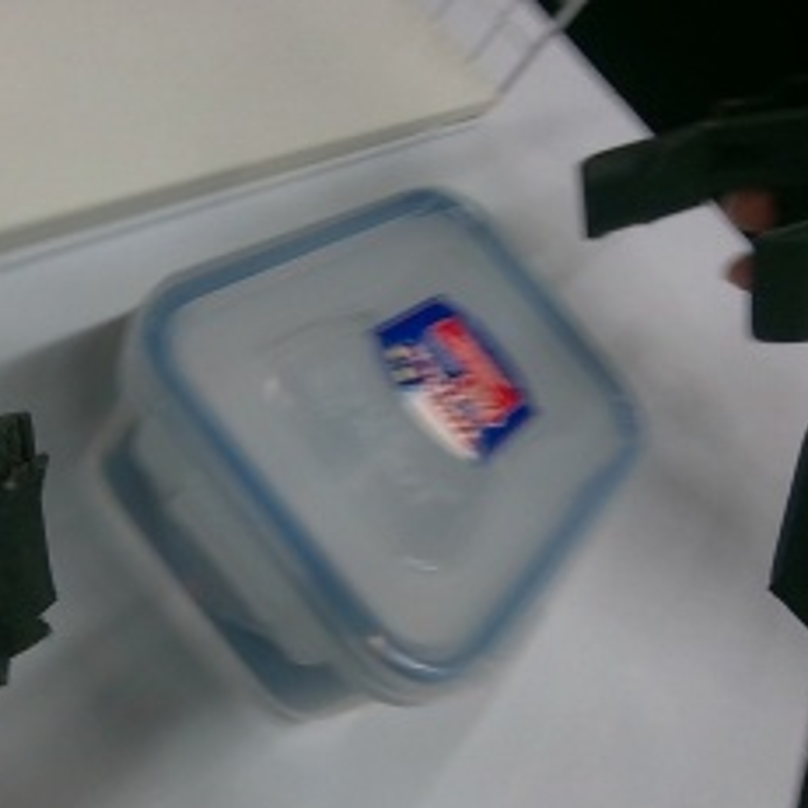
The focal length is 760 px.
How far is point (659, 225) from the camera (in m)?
0.412
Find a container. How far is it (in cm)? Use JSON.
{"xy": [369, 445], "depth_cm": 14.6}
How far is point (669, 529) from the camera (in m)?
0.274
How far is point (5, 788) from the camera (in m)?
0.131
